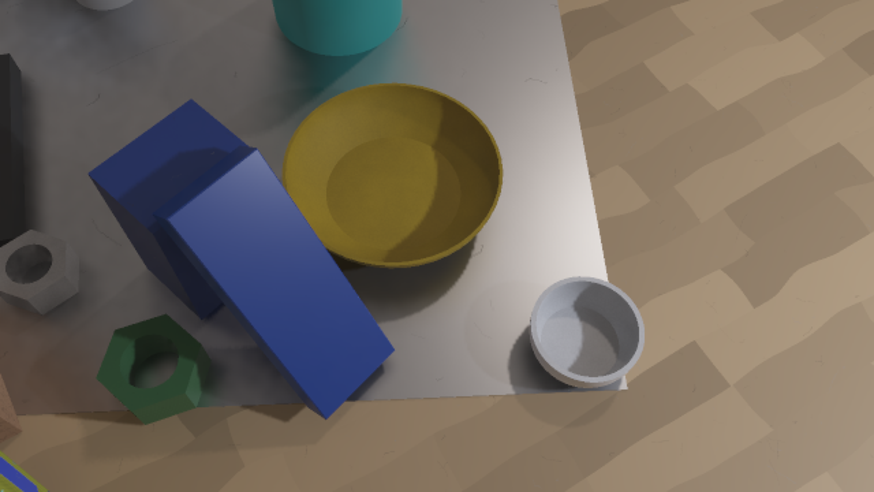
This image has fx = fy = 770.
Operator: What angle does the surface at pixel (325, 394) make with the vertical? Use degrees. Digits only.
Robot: 40
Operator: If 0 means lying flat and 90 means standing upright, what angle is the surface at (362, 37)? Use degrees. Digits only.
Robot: 89
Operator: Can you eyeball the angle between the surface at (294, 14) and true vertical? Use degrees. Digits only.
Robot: 1
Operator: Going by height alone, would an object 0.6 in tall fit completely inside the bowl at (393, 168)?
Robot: yes
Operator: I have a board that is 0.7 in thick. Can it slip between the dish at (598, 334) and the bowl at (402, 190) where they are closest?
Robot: yes
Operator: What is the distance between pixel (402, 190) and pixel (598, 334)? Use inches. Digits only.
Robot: 4.7
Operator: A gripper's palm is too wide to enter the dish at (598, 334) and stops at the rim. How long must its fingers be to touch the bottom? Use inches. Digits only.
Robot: 0.7
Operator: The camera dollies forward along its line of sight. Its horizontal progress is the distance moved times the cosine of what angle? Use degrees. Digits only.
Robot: 61
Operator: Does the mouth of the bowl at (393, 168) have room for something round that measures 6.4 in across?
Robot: no
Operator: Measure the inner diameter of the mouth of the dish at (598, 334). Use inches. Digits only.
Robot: 1.8
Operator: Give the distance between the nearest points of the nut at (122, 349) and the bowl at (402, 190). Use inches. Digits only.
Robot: 2.6
